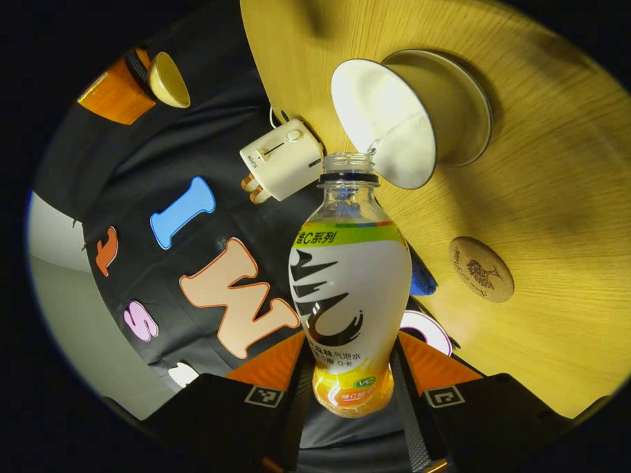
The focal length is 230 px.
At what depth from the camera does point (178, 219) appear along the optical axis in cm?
70.0

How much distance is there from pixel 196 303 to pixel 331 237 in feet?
2.450

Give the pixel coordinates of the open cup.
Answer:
(396, 128)

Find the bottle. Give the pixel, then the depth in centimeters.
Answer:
[348,294], 7.9 centimeters

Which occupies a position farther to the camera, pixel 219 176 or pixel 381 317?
pixel 219 176

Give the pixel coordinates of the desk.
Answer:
[568,218]

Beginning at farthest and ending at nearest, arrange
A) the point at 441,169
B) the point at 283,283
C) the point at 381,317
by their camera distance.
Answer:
1. the point at 283,283
2. the point at 441,169
3. the point at 381,317

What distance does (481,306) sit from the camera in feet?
0.759

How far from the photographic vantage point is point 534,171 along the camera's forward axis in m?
0.073

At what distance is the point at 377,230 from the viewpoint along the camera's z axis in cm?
8.4

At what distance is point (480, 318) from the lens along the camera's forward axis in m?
0.248

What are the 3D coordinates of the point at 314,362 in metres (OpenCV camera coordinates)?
(-0.003, 0.076, 0.102)

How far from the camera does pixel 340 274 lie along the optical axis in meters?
0.080

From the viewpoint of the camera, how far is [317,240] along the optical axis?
88 millimetres

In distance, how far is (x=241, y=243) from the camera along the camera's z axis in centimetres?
67.3

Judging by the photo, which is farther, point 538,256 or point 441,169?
point 441,169

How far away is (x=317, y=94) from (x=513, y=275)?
1.232ft

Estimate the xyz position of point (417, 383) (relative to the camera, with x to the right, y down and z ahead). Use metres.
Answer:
(0.037, 0.066, 0.062)

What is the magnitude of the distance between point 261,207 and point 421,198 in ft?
1.811

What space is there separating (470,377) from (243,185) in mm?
552
